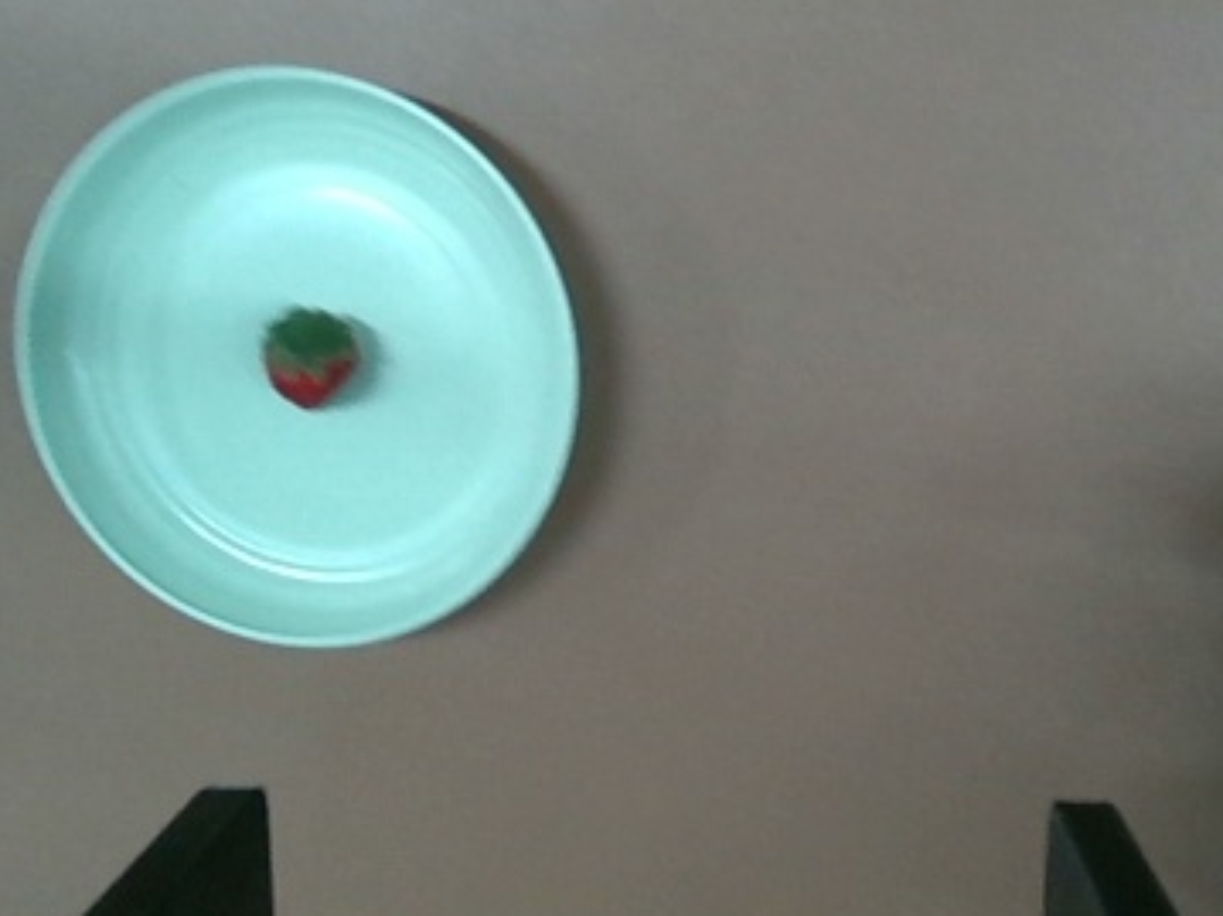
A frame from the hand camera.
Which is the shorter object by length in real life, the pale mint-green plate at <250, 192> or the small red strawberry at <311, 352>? The small red strawberry.
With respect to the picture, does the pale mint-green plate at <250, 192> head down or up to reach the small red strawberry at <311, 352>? Down.
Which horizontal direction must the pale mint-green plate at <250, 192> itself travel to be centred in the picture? Right.
